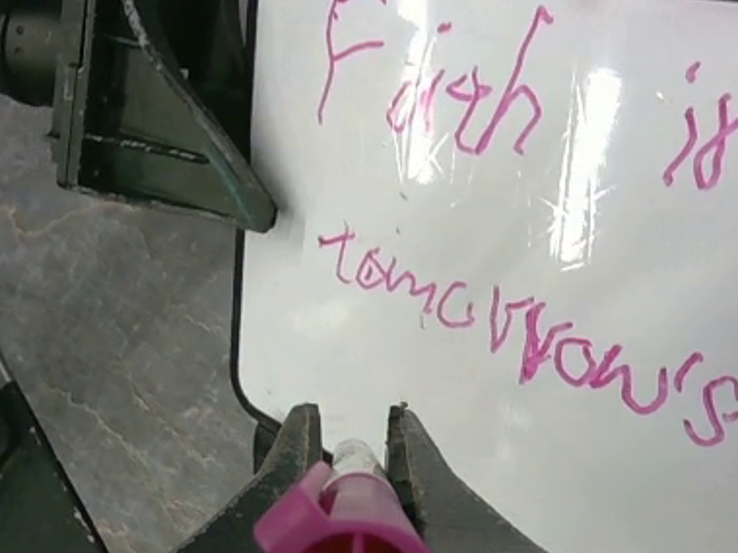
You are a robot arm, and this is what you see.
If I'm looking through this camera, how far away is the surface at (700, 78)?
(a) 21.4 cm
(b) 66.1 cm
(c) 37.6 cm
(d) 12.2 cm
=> a
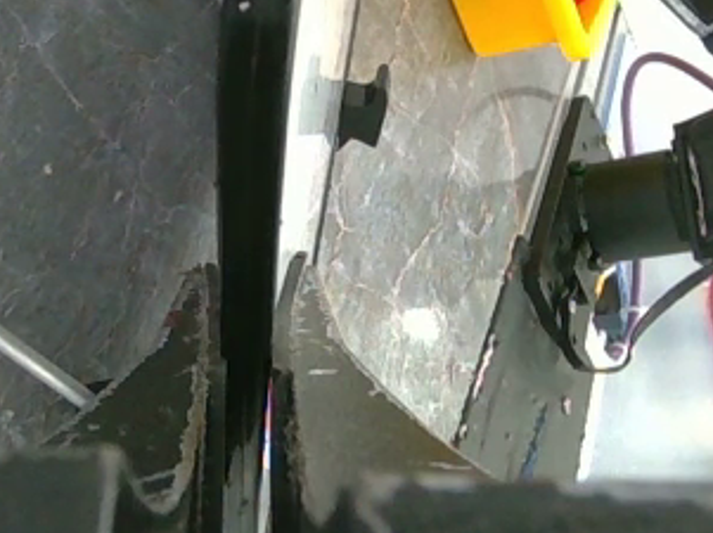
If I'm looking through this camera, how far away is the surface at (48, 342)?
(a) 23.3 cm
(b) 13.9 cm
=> a
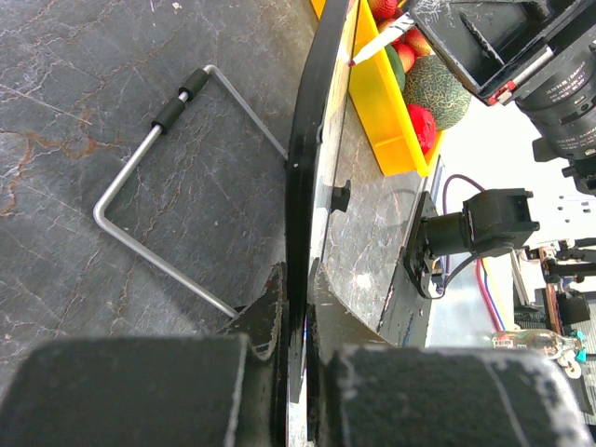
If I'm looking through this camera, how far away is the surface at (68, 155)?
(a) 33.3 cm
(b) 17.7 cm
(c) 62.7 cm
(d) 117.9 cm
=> b
